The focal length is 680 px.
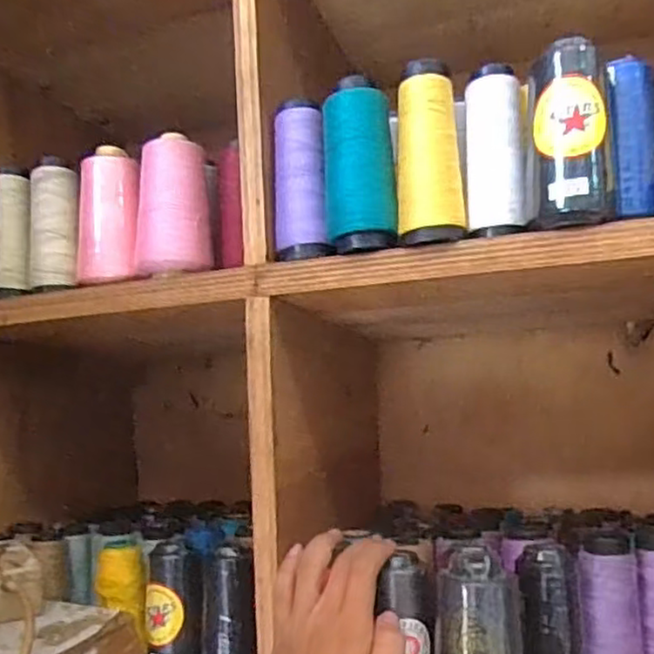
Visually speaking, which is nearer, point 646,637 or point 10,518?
point 646,637

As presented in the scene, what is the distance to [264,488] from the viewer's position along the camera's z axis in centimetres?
47.1

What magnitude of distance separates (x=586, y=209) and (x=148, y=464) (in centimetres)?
65.8

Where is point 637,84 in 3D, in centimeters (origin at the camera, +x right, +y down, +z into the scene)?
(19.8, -15.3, 46.1)

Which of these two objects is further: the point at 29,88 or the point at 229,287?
the point at 29,88

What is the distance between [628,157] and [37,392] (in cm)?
60.8

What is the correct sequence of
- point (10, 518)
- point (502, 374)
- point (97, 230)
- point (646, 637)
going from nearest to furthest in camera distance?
point (646, 637) → point (97, 230) → point (10, 518) → point (502, 374)

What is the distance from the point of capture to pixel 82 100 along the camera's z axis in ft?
2.572

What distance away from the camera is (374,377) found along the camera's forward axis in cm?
76.7

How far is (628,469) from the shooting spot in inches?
27.58

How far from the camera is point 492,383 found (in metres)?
0.757

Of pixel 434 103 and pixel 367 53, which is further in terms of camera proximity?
pixel 367 53

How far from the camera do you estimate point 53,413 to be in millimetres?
758

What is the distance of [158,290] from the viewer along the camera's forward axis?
0.519m

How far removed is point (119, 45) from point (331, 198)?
0.438 metres

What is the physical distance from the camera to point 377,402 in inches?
30.27

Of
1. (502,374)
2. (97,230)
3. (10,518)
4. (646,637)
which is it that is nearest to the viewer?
(646,637)

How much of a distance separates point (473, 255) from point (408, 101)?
111 mm

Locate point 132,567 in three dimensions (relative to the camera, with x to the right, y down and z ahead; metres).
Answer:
(-0.166, 0.206, 0.558)

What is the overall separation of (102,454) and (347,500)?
0.314 m

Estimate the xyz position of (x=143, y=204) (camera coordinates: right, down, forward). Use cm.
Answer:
(-14.3, -9.3, 54.1)

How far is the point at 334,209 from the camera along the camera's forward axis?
47.3 cm

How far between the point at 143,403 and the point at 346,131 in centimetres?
53.6
